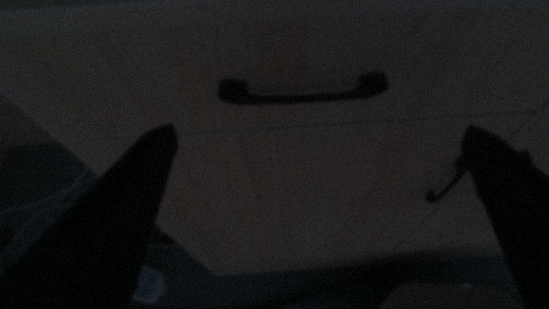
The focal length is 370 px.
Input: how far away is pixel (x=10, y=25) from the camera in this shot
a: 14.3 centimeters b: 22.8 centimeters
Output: b
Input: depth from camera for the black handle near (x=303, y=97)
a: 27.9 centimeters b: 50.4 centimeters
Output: a
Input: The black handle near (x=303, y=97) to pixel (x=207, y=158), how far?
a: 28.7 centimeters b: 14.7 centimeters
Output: b
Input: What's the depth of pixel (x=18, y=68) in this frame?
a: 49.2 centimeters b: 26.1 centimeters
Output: b
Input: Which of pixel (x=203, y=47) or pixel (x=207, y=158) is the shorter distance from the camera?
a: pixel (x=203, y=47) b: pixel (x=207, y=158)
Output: a
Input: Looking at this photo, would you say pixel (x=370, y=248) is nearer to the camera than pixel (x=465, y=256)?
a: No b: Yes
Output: b
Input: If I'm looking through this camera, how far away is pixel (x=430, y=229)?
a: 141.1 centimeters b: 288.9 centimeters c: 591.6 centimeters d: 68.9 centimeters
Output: d
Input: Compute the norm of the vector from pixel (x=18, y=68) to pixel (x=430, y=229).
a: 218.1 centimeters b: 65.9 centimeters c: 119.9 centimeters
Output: b
